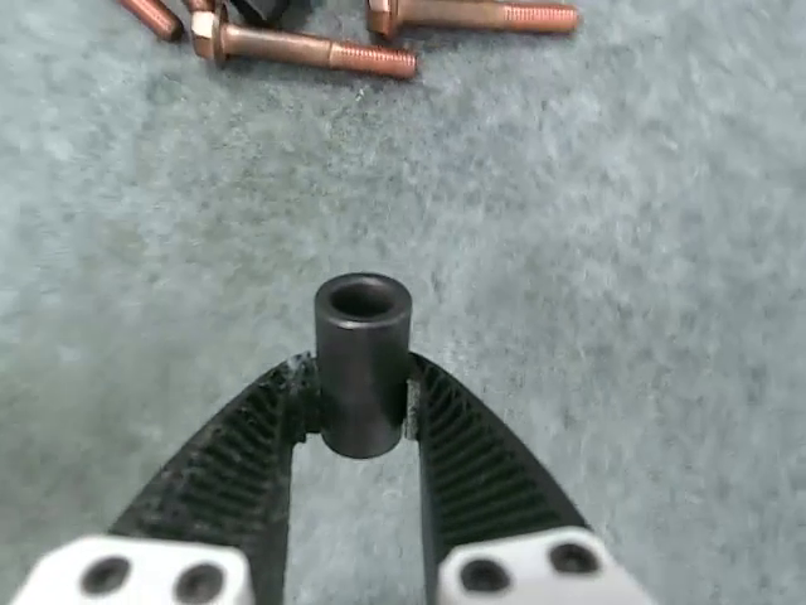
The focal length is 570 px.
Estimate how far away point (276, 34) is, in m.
0.19
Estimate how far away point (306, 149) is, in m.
0.20
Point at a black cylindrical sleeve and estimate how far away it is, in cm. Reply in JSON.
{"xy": [362, 364], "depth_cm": 11.4}
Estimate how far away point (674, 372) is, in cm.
21.7
